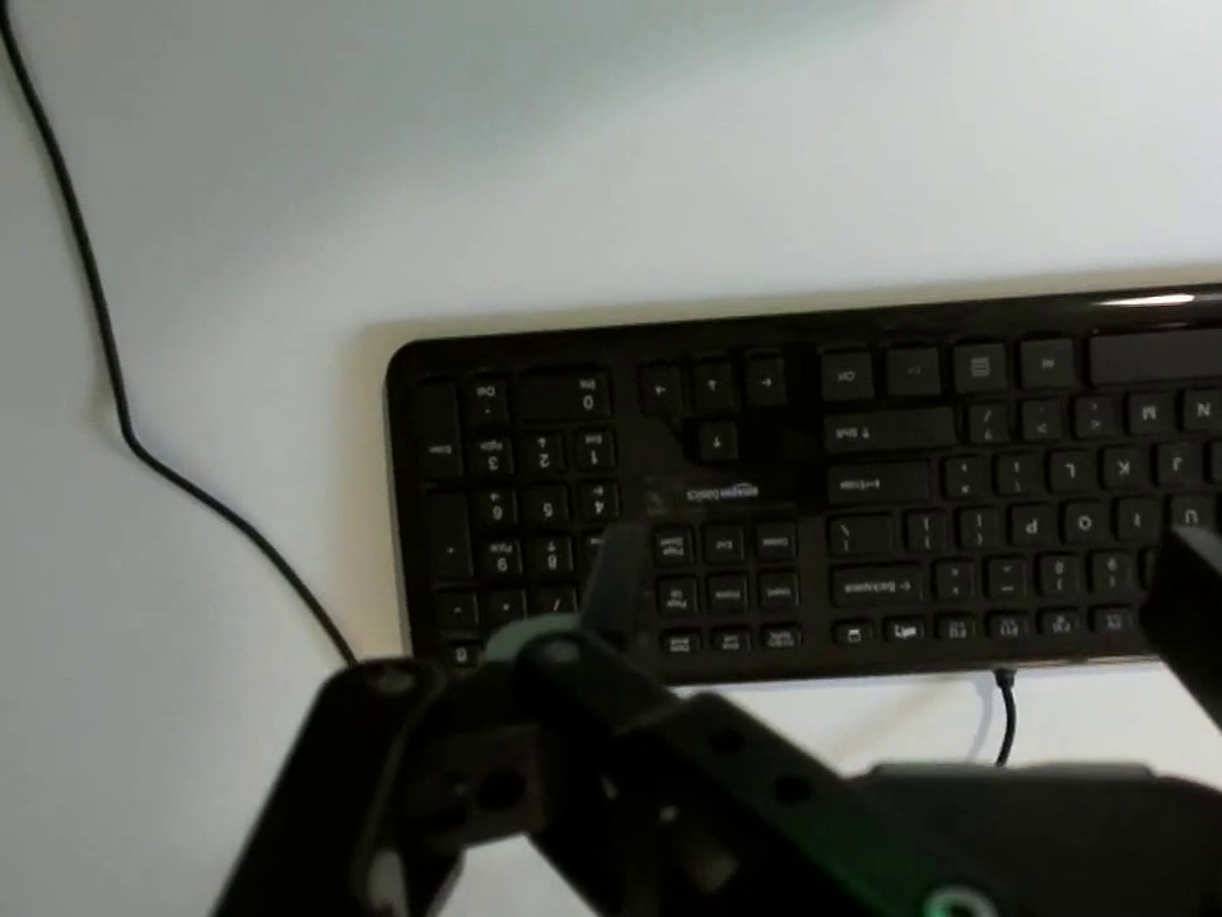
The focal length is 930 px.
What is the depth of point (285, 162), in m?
0.346
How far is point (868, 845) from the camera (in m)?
0.075
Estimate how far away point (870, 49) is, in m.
0.332
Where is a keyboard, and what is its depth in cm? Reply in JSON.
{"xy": [906, 473], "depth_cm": 33.9}
